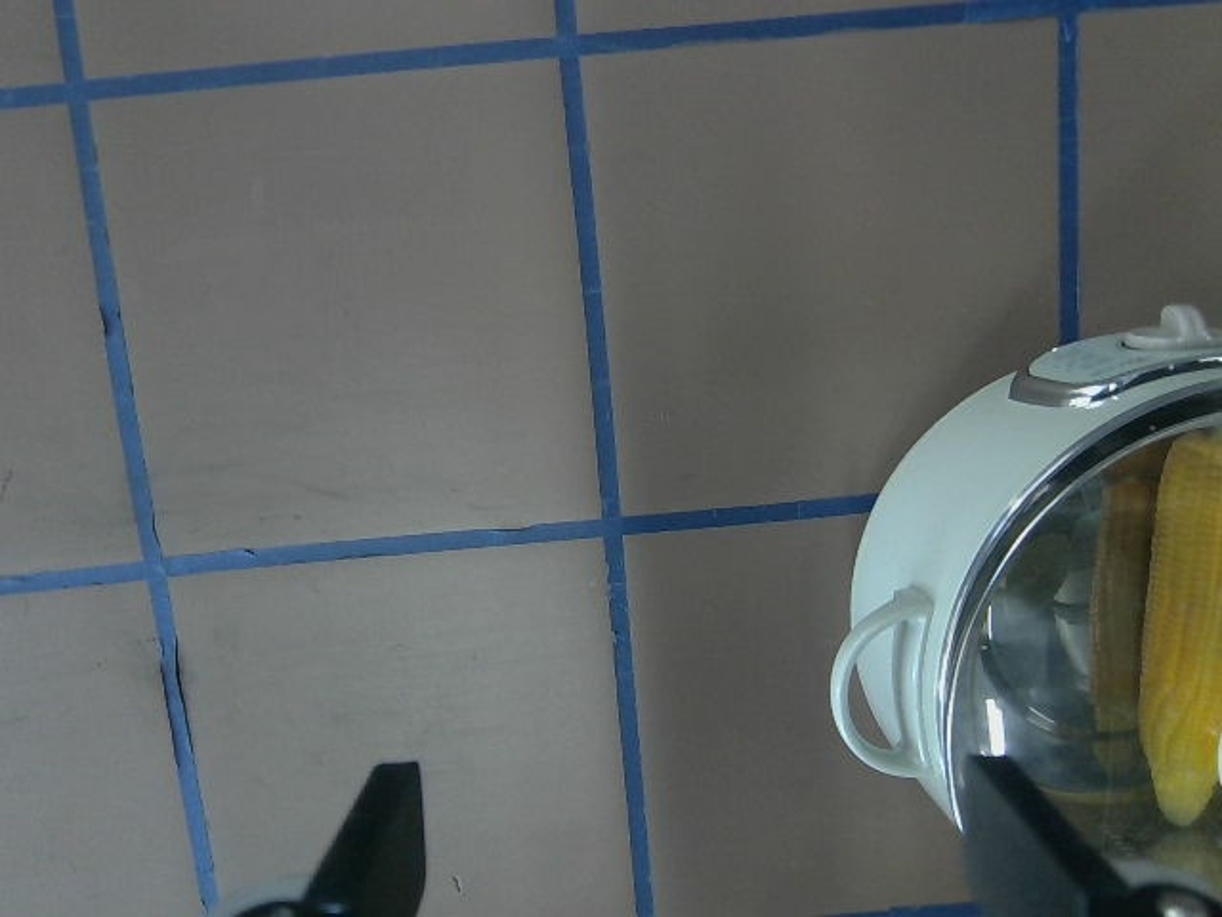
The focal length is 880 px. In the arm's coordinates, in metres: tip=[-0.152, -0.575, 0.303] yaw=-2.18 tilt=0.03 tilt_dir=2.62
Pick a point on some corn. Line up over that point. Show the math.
Corn: at (1180, 639)
Spot straight below the gripper: (638, 494)
Gap right in the picture ≈ 0.236 m
Gap up in the picture ≈ -0.052 m
Picture right, in the arm's axes = (cos(yaw), sin(yaw)) = (cos(-2.18), sin(-2.18)) = (-0.572, -0.820)
Picture up, in the arm's axes = (-sin(yaw), cos(yaw)) = (0.820, -0.572)
Move = gap right × picture right + gap up × picture up = 0.236 × (-0.572, -0.820) + (-0.052) × (0.820, -0.572) = (-0.178, -0.164) m
Target = tip + move = (-0.152, -0.575) + (-0.178, -0.164) = (-0.330, -0.739) m
Distance to move = √((-0.178)² + (-0.164)²) = 0.242 m
Lined up before the move (within 0.02 m)? 0.242 ≥ 0.02, so no
